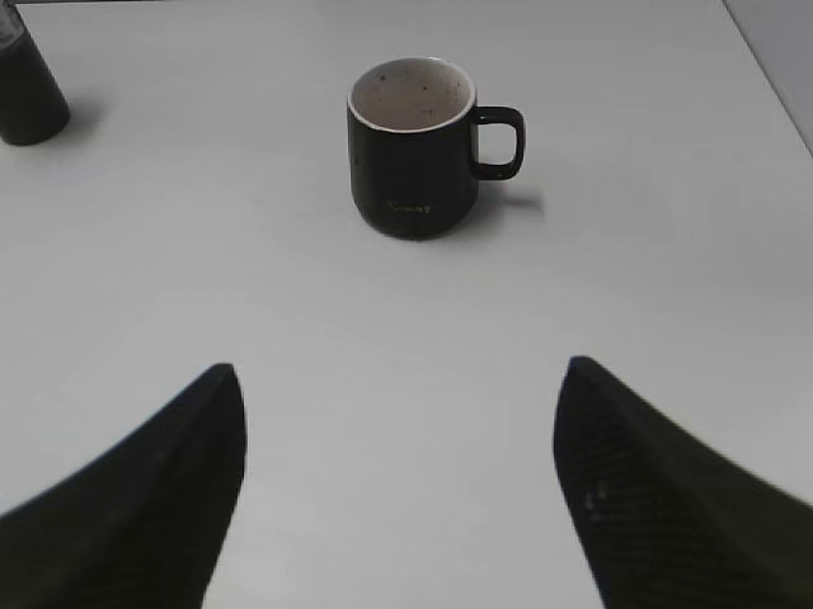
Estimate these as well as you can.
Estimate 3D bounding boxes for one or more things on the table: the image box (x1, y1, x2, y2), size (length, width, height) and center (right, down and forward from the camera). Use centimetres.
1. black mug: [347, 57, 525, 240], [10.0, 9.0, 8.9], [1.4, -9.7, 40.5] cm

